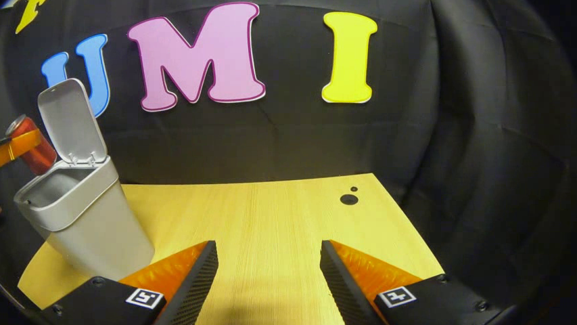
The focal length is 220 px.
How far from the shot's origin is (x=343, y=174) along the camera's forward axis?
2.577 ft

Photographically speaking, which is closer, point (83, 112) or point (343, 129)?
point (83, 112)

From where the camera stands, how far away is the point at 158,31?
1.298 ft

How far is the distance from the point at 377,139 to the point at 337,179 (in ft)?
0.724

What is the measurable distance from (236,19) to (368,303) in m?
0.631

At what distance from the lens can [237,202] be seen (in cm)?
65.0

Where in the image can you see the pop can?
(40, 159)

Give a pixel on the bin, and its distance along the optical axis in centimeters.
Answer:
[84,222], 20.9 centimeters

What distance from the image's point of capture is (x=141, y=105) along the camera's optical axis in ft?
1.638

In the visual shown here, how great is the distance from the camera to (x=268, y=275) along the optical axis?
402 mm

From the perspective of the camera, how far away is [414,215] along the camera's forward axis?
866 millimetres

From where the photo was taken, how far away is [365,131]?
27.52 inches

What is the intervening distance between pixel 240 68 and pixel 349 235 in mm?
570

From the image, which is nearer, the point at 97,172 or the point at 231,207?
the point at 97,172

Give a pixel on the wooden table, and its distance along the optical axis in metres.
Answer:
(270, 225), 0.557 metres

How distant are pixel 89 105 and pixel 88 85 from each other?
1.089ft

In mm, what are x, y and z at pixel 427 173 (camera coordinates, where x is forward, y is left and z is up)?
(800, -604, -58)

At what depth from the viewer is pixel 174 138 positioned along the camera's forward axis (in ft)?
1.939

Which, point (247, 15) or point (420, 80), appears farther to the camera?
point (420, 80)

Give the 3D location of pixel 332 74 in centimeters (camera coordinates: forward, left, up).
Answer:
(57.4, -13.4, 28.6)
